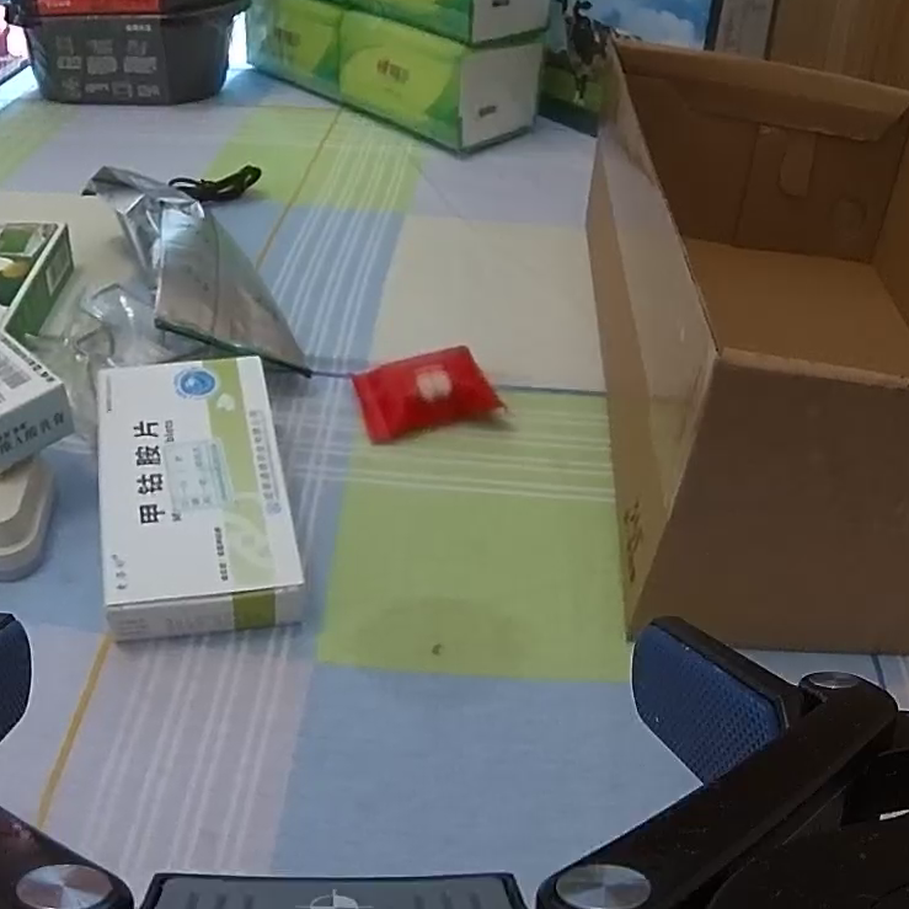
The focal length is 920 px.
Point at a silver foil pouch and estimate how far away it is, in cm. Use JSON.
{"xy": [201, 276], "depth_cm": 43.6}
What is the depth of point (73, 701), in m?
0.304
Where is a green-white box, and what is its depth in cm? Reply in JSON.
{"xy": [21, 272], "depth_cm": 47.4}
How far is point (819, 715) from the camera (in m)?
0.079
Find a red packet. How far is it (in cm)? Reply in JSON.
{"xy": [424, 389], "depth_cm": 42.2}
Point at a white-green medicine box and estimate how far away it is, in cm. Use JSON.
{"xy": [201, 493], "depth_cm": 34.7}
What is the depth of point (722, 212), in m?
0.554
